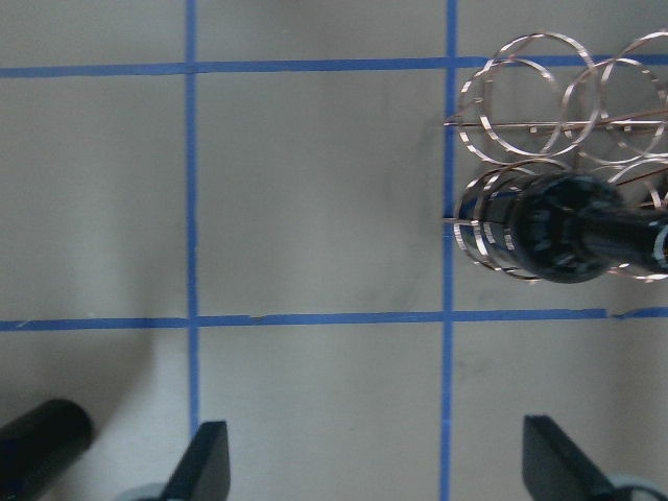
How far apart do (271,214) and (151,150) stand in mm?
127

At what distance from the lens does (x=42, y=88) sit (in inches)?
17.72

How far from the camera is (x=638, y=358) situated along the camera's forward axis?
18.44 inches

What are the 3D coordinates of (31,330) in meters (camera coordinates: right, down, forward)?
(-0.298, 0.080, 0.464)

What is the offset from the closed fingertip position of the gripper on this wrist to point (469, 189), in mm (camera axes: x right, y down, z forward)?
(99, -110, 252)

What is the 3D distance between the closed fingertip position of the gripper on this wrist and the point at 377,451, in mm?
344

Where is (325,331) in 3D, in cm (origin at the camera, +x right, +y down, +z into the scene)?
(-1.5, 8.1, 46.5)

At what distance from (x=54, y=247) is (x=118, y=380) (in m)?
0.141

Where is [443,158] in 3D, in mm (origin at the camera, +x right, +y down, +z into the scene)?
(97, -84, 455)

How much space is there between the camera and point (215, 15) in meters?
0.446

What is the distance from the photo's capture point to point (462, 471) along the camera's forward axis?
1.556ft

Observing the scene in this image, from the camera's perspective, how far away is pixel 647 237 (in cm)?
20.9

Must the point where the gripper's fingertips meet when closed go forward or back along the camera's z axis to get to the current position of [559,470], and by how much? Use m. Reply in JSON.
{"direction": "back", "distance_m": 0.038}

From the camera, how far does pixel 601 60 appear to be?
45.0cm

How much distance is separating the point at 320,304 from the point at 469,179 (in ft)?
0.605

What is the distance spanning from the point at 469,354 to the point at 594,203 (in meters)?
0.233

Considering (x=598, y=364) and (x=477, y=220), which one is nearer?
(x=477, y=220)

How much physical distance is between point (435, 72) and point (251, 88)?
17.3 centimetres

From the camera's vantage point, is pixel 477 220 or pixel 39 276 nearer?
pixel 477 220

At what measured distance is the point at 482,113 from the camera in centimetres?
45.2

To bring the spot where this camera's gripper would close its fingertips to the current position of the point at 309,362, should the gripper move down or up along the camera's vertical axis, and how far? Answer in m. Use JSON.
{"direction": "down", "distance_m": 0.052}

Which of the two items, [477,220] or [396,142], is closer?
[477,220]

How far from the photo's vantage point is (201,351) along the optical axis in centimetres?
46.6

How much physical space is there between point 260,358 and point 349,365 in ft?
0.282

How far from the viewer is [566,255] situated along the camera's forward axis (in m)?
0.283
